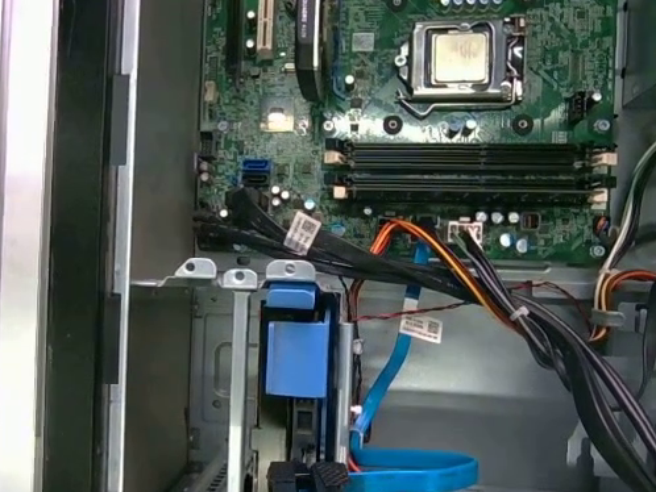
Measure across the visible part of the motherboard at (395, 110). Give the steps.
Actual size: about 24.8 cm
Opposite edges: (201, 107), (614, 114)
Size in pixels = sqrt((614 - 201)^2 + (114 - 107)^2) = 413 px
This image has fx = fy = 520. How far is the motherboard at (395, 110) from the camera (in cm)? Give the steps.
Distance = focal length * actual size / size in pixels = 520 * 24.8 / 413 = 31.2 cm
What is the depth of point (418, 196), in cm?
30.5
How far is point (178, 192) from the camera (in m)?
0.288
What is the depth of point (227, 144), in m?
0.334
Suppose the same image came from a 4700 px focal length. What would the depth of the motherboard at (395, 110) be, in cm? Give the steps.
Distance = focal length * actual size / size in pixels = 4700 * 24.8 / 413 = 282.2 cm
